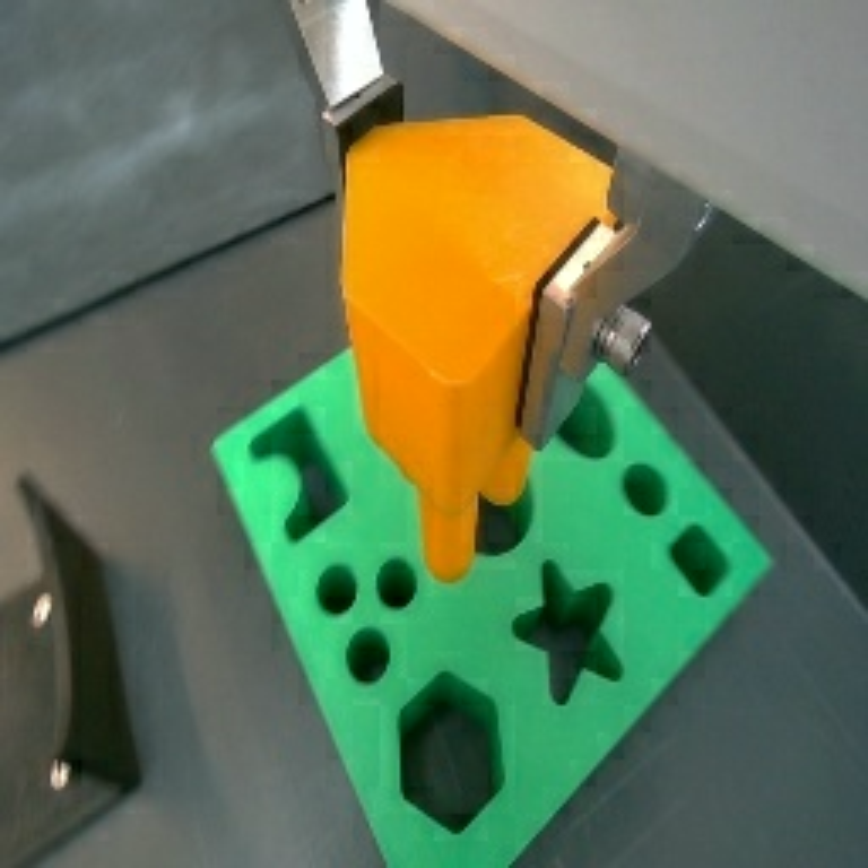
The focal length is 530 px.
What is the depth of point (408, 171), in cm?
13.2
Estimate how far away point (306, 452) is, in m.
0.358
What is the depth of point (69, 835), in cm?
27.5
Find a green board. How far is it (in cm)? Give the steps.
Pixel: (615, 561)
Edges: (316, 691), (649, 413)
Span in the image = √((649 − 316)² + (691 − 413)²) = 434 px
Physical span ≈ 22.9 cm
Distance from the camera = focal length × physical span / span in the image = 530 × 22.9 / 434 = 28.0 cm
